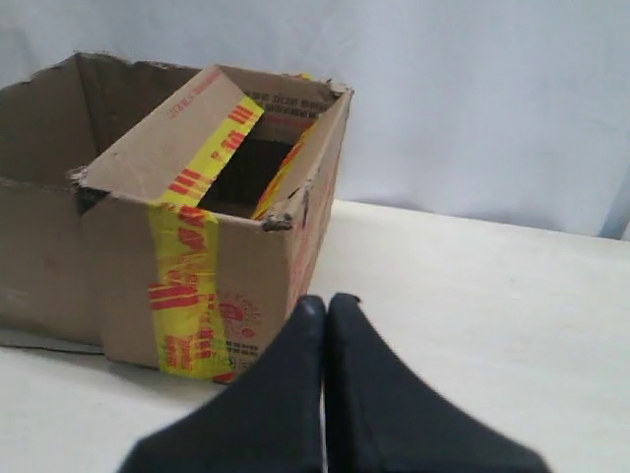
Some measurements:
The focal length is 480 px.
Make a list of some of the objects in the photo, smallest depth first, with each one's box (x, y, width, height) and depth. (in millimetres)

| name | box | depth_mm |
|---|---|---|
| brown cardboard box | [74, 66, 278, 313] | 363 |
| brown cardboard box | [0, 54, 196, 289] | 651 |

